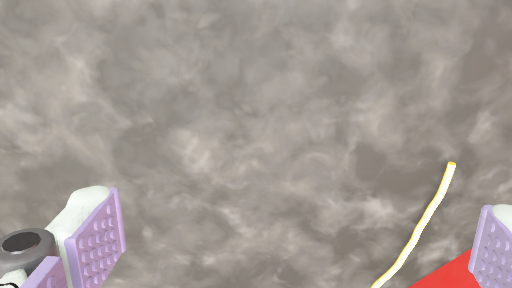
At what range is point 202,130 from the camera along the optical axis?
445 mm

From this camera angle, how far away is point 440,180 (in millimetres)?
483

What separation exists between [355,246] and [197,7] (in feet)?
1.059

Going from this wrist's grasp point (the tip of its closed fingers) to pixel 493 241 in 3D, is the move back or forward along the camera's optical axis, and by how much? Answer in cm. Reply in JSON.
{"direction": "back", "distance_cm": 1.8}

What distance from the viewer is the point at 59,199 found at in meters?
0.482

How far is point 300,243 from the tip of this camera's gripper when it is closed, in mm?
397

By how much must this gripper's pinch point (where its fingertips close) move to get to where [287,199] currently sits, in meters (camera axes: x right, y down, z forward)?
(0.023, 0.036, 0.353)

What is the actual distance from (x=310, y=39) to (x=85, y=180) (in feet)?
0.893

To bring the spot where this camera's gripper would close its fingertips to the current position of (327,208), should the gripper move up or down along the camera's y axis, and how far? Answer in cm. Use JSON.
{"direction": "down", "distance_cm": 4.7}

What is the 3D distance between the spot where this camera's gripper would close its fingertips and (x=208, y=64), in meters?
0.297

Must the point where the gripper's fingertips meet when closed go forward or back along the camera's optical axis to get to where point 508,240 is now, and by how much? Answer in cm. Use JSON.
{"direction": "back", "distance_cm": 2.4}

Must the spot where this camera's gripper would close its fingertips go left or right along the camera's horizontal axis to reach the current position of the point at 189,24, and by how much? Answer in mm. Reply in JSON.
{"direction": "left", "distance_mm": 70}

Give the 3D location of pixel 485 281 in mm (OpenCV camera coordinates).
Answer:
(63, 38, 123)

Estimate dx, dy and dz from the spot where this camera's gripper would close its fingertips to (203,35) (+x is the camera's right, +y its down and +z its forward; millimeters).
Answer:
(-58, -122, 261)

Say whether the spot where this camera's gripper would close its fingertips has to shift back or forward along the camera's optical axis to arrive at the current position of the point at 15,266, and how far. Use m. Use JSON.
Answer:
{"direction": "back", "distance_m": 0.035}

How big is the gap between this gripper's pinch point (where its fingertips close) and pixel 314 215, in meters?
0.373

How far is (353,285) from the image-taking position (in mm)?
558

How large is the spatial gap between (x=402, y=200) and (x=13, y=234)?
0.445m

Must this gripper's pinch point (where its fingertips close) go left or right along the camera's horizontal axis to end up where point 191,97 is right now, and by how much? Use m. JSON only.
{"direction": "left", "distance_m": 0.073}

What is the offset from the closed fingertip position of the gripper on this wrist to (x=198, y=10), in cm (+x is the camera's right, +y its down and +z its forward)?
(-6.1, -14.1, 25.1)
